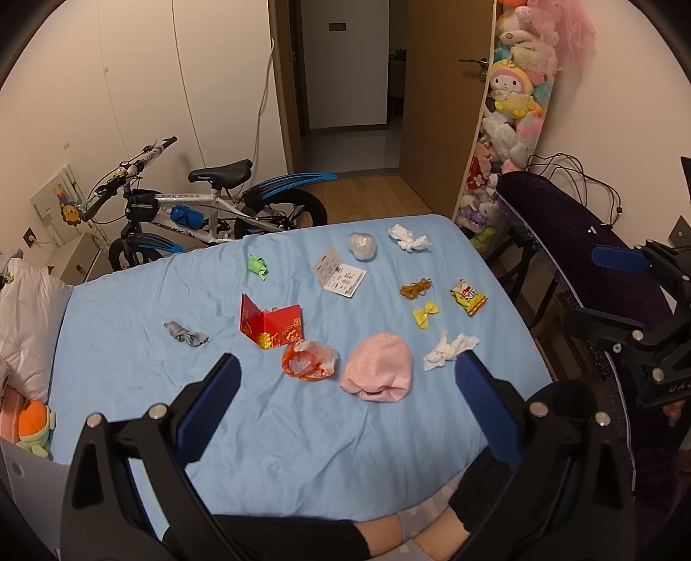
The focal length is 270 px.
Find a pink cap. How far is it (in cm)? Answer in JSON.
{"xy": [378, 367], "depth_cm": 41.9}
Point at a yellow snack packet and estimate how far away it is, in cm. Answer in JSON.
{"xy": [467, 296], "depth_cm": 53.9}
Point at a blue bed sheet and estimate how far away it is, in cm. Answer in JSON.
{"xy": [281, 431], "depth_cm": 39.2}
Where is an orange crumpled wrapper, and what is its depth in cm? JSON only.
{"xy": [309, 360], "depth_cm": 44.6}
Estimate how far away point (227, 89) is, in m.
0.809
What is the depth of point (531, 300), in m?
1.024
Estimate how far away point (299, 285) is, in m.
0.603
